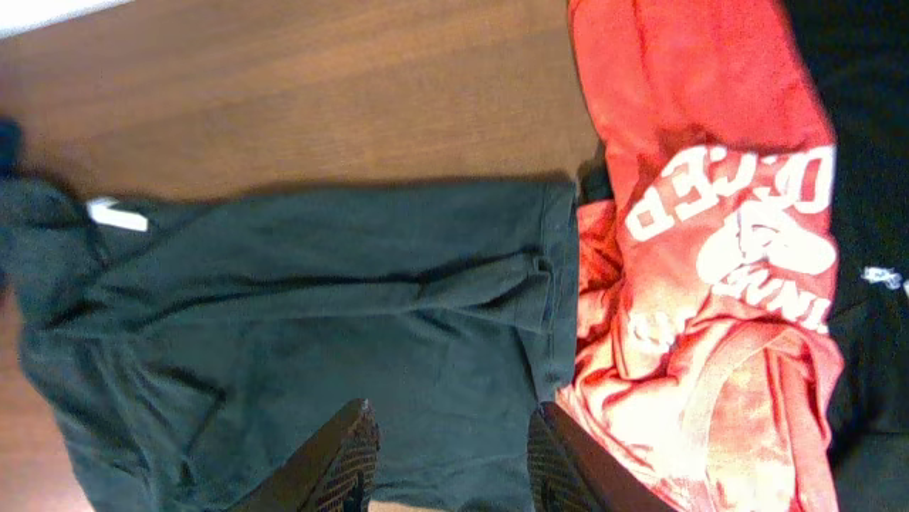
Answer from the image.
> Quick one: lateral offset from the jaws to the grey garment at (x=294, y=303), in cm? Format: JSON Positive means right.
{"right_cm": -16.0}
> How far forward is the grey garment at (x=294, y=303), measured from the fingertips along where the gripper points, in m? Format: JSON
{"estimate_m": 0.330}
